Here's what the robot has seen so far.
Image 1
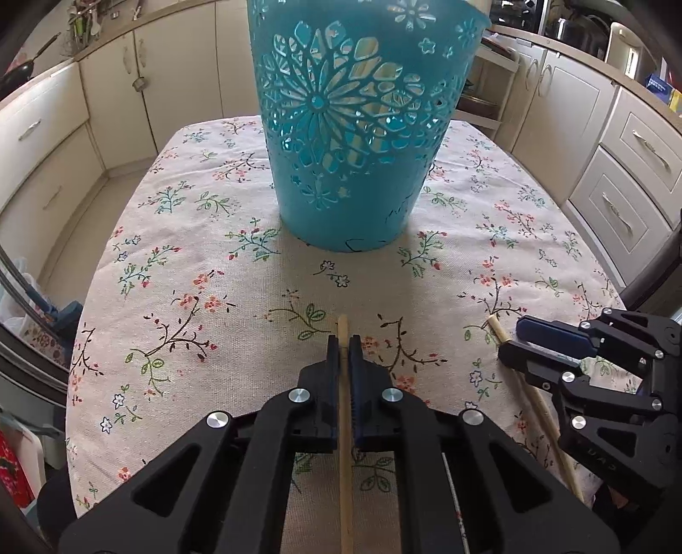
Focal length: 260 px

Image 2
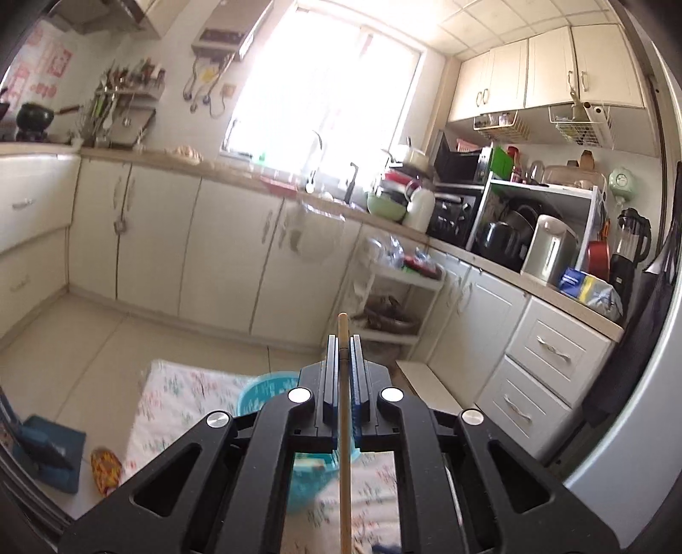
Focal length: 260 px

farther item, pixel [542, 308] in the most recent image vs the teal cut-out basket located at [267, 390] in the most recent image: pixel [542, 308] in the most recent image
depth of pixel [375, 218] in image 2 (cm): 118.2
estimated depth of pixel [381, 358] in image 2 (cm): 118.5
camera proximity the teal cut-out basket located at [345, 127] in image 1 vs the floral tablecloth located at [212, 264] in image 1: teal cut-out basket
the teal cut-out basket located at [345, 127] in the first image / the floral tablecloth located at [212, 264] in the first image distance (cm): 11.5
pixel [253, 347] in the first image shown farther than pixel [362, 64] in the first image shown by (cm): 5.4
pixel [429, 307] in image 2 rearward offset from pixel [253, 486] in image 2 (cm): 110.5
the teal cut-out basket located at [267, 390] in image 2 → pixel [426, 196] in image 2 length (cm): 126.0
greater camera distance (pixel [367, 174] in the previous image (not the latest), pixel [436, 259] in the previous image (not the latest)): pixel [436, 259] in the previous image (not the latest)
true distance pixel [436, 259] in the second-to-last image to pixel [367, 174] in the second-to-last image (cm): 8.6
